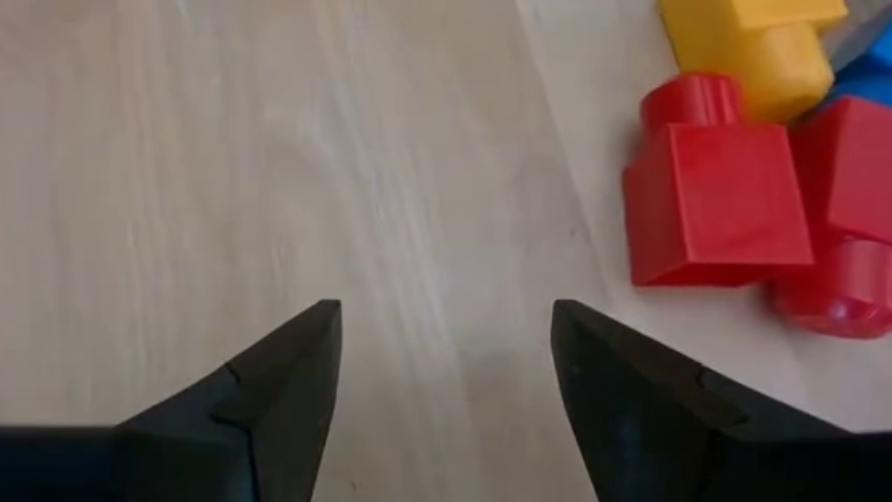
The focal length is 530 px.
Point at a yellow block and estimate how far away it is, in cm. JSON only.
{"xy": [753, 0], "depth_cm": 14.5}
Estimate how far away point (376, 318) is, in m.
0.15
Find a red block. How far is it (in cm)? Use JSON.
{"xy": [716, 229], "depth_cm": 12.7}
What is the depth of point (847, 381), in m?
0.14
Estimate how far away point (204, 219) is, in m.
0.17
